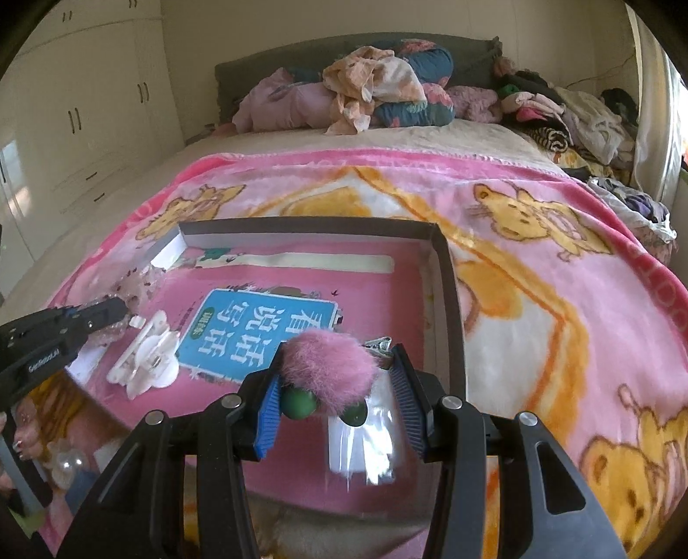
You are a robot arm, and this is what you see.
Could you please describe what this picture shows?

A black gripper holds a fluffy pink pompom item over a shallow pink-bottomed box on a bed with a pink cartoon-animal blanket, with piles of clothes and bedding behind it.

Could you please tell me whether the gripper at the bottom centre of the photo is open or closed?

Partly closed, around a fluffy item

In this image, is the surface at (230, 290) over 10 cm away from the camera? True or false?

true

